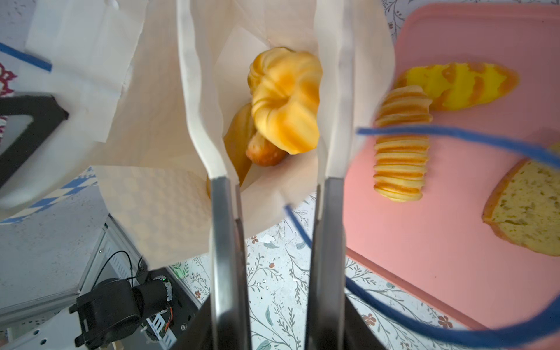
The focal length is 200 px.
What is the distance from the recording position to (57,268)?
534 mm

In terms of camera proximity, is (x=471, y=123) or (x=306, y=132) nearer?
(x=306, y=132)

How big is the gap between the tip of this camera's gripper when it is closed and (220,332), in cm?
4.0

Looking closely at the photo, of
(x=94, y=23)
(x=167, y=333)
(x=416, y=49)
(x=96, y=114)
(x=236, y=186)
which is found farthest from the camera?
(x=167, y=333)

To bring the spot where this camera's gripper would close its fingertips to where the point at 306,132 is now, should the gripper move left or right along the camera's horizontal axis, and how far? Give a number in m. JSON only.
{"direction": "right", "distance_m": 0.027}

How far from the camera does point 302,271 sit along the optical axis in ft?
1.074

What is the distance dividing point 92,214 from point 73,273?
0.607 feet

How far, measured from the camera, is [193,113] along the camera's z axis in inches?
2.92

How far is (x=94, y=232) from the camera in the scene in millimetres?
573

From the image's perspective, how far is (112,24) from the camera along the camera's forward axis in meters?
0.148

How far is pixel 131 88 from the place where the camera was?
0.176 meters

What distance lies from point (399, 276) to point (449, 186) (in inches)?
5.23

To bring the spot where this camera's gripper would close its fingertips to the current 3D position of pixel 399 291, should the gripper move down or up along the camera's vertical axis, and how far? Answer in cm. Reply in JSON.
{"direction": "down", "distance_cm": 10.6}

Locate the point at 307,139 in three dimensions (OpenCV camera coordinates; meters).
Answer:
(0.027, -0.026, 0.179)

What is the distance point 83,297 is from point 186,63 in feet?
1.423

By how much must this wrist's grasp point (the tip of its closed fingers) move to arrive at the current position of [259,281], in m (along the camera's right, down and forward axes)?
(-0.033, 0.138, 0.262)

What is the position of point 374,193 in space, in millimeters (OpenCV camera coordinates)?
(146, 33, 297)

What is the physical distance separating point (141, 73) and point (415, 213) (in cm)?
35.8

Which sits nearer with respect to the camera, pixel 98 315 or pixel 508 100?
pixel 508 100

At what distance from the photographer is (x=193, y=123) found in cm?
7.4

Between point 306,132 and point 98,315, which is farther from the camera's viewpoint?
point 98,315

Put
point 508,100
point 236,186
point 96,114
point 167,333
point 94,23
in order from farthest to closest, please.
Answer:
1. point 167,333
2. point 508,100
3. point 96,114
4. point 94,23
5. point 236,186

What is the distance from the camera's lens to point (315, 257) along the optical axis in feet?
0.203

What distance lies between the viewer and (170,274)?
44.7 centimetres

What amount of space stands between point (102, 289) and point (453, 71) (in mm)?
615

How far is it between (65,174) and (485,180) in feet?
1.472

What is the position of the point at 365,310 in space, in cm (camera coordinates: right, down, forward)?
(12.5, 19.0, 28.2)
